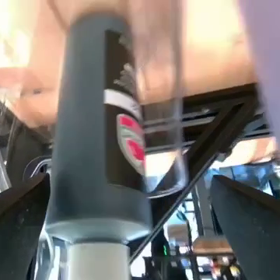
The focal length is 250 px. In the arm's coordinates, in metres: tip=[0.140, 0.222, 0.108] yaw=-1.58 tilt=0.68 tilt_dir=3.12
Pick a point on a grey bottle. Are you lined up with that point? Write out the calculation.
Grey bottle: pixel (98, 132)
Going straight down, the gripper lands at: (131, 183)
Offset right in the image: about -0.015 m
Offset up in the image: about 0.002 m
Image right, in the arm's axes = (cos(yaw), sin(yaw)) = (cos(-1.58), sin(-1.58)) = (-0.009, -1.000)
Image up, in the arm's axes = (-sin(yaw), cos(yaw)) = (1.000, -0.009)
Move = offset right * image right + offset up * image up = -0.015 * (-0.009, -1.000) + 0.002 * (1.000, -0.009) = (0.002, 0.015) m
Target = tip + move = (0.140, 0.222) + (0.002, 0.015) = (0.142, 0.237) m
Length of the move = sqrt(0.002^2 + 0.015^2) = 0.015 m
Lined up (within 0.02 m)? 0.015 < 0.02, so yes
